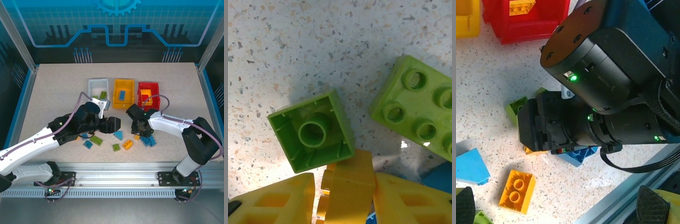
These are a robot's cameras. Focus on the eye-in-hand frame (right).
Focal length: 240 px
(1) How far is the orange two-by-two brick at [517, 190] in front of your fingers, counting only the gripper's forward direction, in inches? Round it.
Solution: 6 in
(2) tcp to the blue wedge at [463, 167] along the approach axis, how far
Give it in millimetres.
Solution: 145 mm
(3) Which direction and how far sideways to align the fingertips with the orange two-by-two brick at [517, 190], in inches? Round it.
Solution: 2 in to the left
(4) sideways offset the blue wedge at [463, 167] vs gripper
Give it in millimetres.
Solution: 106 mm to the left
